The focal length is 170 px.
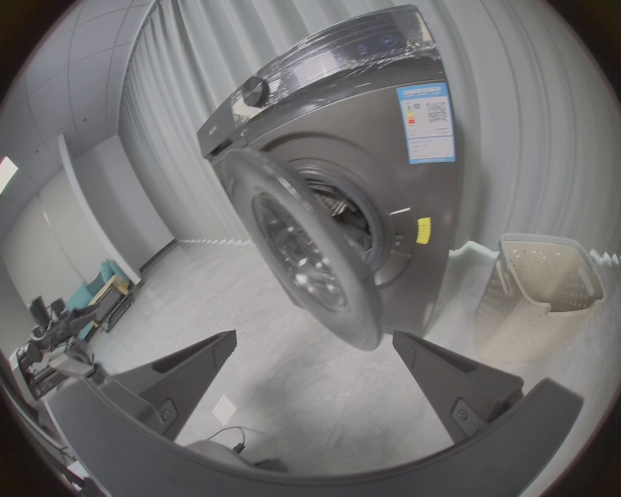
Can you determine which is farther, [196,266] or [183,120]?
[196,266]

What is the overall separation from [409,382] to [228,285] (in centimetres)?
124.9

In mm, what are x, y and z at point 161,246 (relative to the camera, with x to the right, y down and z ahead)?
(-3332, -38, 2993)

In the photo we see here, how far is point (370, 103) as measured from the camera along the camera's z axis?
0.602ft

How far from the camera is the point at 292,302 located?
851 millimetres

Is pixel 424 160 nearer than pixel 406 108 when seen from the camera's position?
No

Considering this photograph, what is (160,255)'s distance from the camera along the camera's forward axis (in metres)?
3.015

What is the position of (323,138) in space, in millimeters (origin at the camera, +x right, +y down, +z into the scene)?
(22, -186, 256)

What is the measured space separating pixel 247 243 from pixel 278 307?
40.57 inches

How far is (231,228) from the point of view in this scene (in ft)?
5.505

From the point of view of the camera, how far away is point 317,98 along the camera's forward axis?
0.208 metres

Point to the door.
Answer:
[305,253]

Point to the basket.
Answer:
(537, 297)

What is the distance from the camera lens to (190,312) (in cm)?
108.2

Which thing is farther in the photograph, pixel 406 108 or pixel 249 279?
pixel 249 279

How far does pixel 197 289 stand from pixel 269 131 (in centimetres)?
151.0

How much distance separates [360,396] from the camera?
0.431 metres

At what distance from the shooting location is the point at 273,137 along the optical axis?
0.292 m

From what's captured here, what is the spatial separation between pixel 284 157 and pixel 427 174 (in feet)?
0.879
